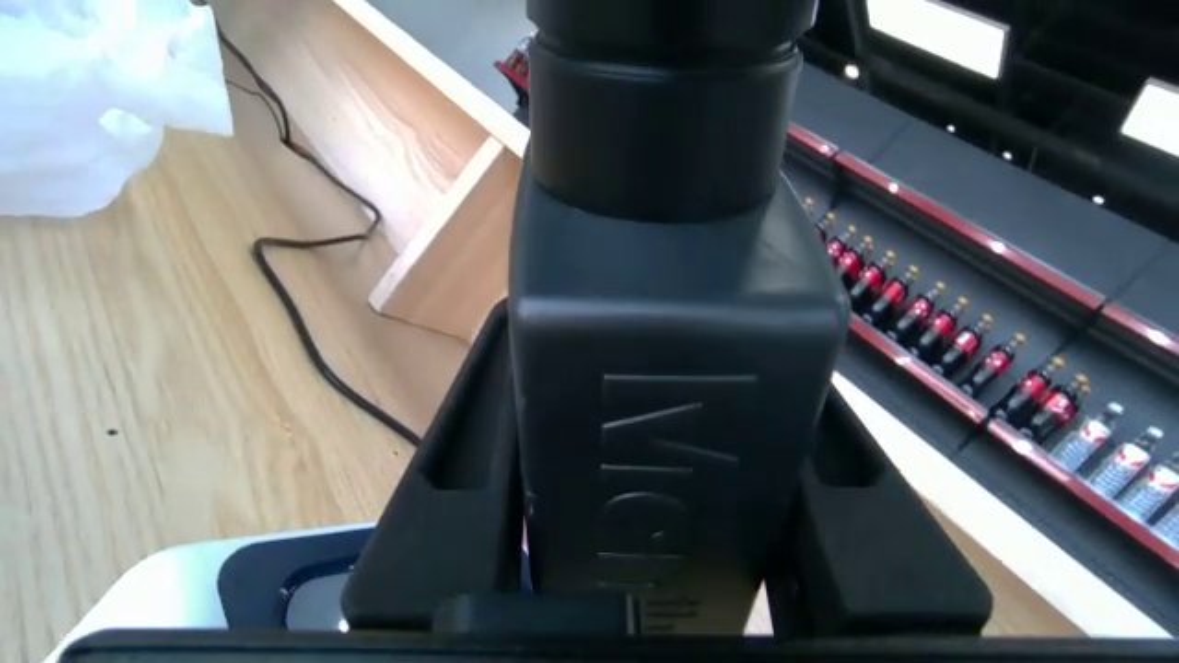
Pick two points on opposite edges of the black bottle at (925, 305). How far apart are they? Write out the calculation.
Physical span ≈ 21.8 cm
Opposite edges: (897, 341), (942, 284)
Span in pixels = √((942 - 897)² + (341 - 284)²) = 73 px
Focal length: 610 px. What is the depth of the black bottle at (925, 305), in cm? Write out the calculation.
Depth = focal length × physical span / span in pixels = 610 × 21.8 / 73 = 182.2 cm
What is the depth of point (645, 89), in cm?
6.0
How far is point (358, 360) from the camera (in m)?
0.373
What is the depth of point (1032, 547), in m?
0.222
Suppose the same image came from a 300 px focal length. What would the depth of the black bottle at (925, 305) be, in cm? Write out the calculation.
Depth = focal length × physical span / span in pixels = 300 × 21.8 / 73 = 89.6 cm
